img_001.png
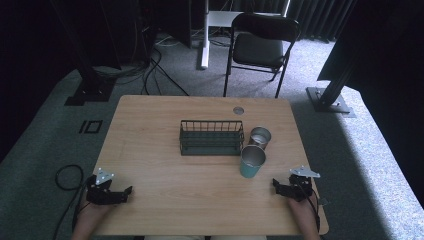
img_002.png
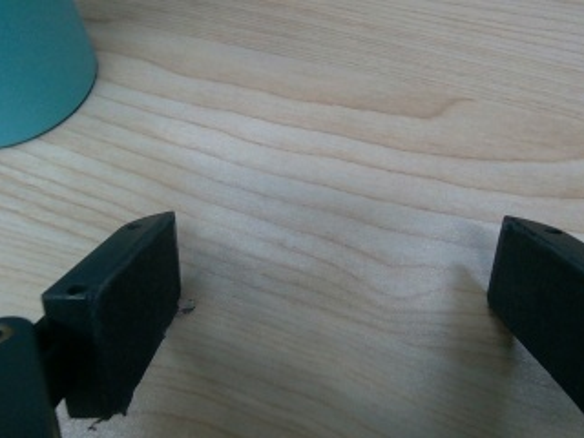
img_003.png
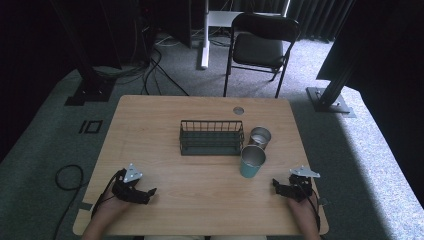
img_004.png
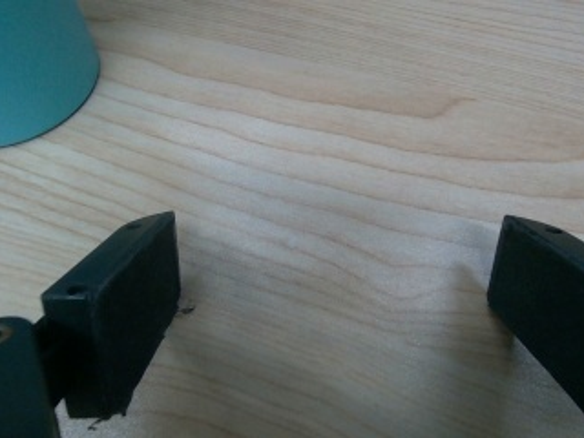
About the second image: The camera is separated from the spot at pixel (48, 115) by 124mm.
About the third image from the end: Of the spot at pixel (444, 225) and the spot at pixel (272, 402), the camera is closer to the spot at pixel (272, 402).
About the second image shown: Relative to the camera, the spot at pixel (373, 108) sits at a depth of 132mm.
